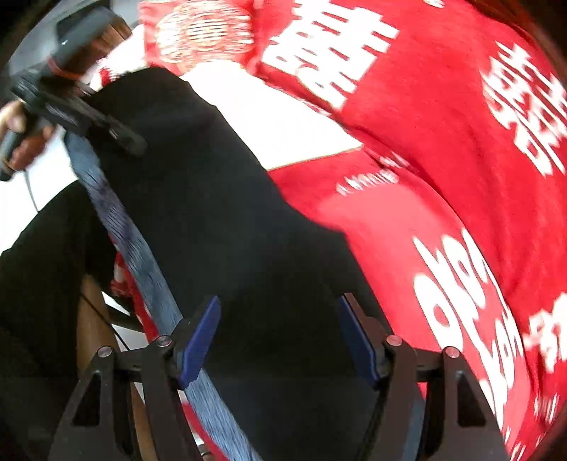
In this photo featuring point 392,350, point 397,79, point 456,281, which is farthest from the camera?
point 397,79

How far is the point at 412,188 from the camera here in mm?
370

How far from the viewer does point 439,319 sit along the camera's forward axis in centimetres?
20.3

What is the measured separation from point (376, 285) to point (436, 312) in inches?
3.84

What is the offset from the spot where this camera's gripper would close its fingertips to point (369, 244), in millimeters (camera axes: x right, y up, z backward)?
(112, 33, -127)

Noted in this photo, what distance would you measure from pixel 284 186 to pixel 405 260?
7.86 inches

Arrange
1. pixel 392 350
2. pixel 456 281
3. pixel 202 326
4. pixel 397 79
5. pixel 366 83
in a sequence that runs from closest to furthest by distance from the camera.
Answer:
1. pixel 392 350
2. pixel 202 326
3. pixel 456 281
4. pixel 397 79
5. pixel 366 83

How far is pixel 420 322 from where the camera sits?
0.198 metres

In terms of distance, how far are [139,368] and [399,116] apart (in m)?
0.502

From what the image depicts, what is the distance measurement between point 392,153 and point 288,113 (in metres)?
0.237

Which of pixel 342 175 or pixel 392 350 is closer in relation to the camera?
pixel 392 350

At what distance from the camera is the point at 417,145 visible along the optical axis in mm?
331

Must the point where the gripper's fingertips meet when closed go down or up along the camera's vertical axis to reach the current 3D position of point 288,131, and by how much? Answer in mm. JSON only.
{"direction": "up", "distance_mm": 244}

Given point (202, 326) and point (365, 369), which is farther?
point (202, 326)

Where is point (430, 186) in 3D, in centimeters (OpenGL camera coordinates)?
(29.3, 10.6, -34.1)

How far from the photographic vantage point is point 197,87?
0.441m

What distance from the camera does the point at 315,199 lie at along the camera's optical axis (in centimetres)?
31.8

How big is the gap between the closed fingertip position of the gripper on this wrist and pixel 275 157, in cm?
26.8

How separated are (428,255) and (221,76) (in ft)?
2.220

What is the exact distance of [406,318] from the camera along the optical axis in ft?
0.657

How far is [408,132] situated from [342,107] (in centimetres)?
16.9

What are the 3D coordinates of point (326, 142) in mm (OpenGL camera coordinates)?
(91, 189, -383)

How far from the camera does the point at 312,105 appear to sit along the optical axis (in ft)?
1.557

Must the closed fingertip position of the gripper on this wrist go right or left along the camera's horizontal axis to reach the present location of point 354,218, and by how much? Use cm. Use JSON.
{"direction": "right", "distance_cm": 10.3}

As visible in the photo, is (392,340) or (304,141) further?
(304,141)

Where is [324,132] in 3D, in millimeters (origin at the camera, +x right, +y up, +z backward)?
(92, 220, -398)

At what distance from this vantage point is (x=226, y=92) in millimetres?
436
